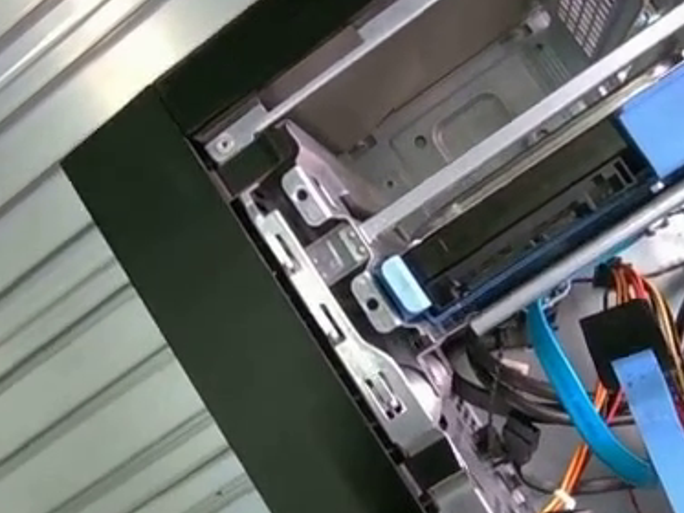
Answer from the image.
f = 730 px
Query: am i right that the disk near (x=527, y=233) is further from camera than the surface at (x=554, y=440)
Write 1 for yes and 0 for no.
Result: 0
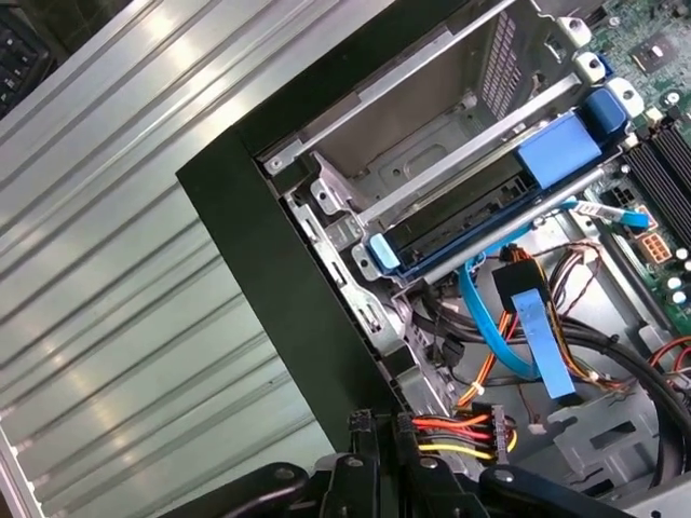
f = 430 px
Query: am i right that the metal cage near (x=432, y=130) is further from camera than the surface at (x=137, y=82)
Write 1 for yes and 0 for no.
Result: 0
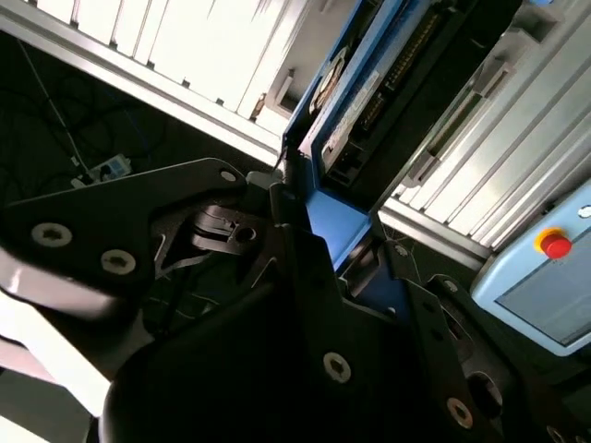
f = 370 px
Query: am i right that the surface at (x=472, y=48) is further from camera than the surface at (x=48, y=149)
Write 1 for yes and 0 for no.
Result: 0
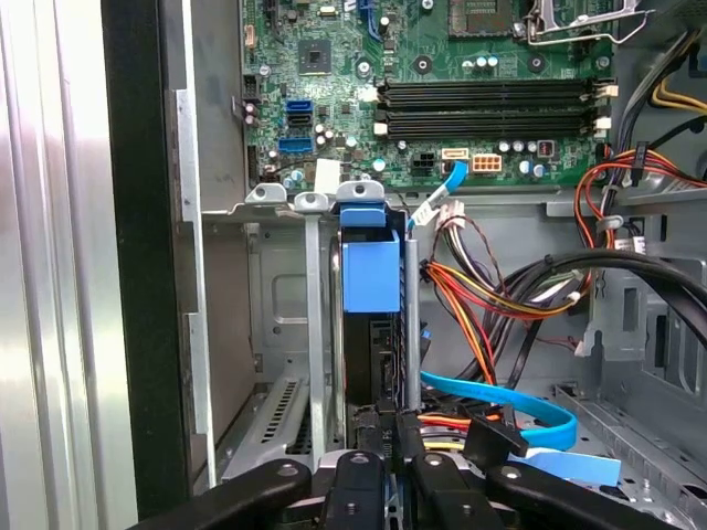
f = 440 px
Query: am i right that the surface at (x=109, y=466) is further from camera than the disk near (x=370, y=277)
Write 1 for yes and 0 for no.
Result: 1
